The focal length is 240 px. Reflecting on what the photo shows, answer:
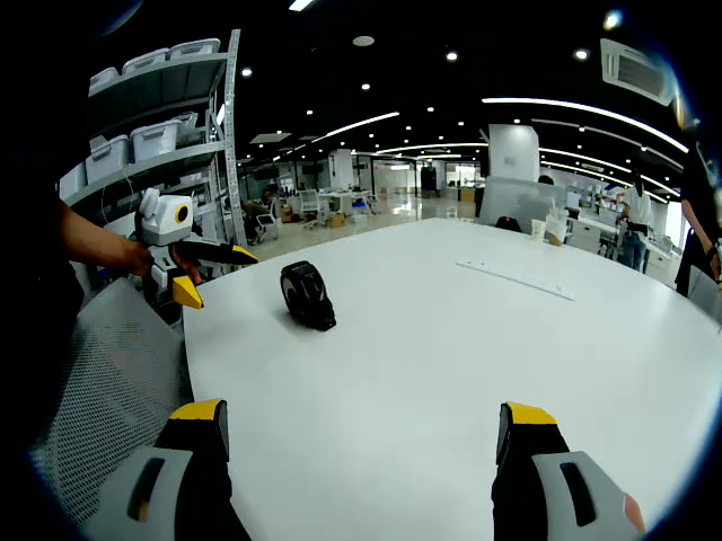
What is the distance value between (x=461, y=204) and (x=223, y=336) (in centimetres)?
565.3

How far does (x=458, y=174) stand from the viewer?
15.752ft

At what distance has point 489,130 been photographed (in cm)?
377.9

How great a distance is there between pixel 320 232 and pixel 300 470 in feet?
12.488

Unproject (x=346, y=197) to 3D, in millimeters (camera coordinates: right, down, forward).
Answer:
(-333, -1707, 4286)

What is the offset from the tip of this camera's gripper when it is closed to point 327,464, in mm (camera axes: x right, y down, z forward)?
(-33, 79, 25)

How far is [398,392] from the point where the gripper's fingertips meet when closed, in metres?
0.108

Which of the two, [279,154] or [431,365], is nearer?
[431,365]

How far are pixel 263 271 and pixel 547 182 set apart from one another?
106.38 inches

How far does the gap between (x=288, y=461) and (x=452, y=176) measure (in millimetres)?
5827

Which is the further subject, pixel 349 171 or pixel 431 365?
pixel 349 171

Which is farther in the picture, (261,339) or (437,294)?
(437,294)

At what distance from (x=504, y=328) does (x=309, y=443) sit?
0.954 ft

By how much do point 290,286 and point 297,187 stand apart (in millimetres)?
5338

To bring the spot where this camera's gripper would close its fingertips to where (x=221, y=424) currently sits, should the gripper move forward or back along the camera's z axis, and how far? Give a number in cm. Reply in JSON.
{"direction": "back", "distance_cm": 4.9}

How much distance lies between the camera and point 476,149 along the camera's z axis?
4.550 m

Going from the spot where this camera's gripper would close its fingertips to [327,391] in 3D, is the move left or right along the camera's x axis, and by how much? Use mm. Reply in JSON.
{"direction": "left", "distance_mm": 41}

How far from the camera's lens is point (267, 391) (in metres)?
0.223

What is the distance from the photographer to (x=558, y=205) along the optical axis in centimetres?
75.2

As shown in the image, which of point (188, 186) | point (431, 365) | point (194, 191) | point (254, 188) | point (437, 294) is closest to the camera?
point (431, 365)

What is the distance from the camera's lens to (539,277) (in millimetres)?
449

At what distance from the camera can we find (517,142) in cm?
352.2

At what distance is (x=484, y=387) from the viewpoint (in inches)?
8.35

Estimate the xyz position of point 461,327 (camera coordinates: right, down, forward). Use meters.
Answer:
(0.137, 0.056, 0.313)

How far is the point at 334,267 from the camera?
21.48 inches

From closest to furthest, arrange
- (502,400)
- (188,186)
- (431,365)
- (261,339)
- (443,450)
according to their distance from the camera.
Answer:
(443,450) → (502,400) → (431,365) → (261,339) → (188,186)

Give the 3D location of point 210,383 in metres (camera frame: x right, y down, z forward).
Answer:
(-0.184, 0.115, 0.226)
